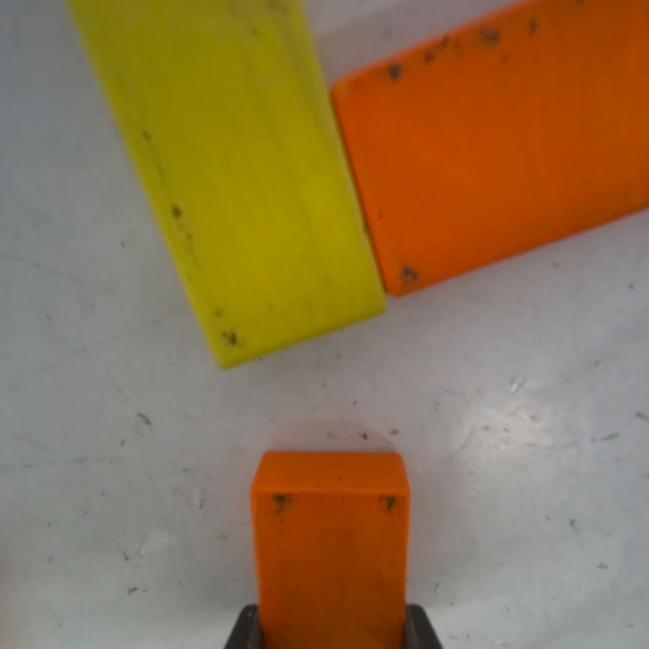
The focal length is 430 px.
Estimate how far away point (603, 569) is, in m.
0.10
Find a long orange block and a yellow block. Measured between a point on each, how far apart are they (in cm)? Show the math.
Long orange block: pixel (585, 104), depth ≈ 5.6 cm
Yellow block: pixel (205, 65), depth ≈ 5.4 cm
Offset in the image plane ≈ 4.9 cm
Depth offset = 5.6 − 5.4 = 0.2 cm
Straight-line distance = √(offset in the image plane² + depth offset²) = √(4.9² + 0.2²) = 4.9 cm
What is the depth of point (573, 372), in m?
0.08
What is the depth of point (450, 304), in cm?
7.8
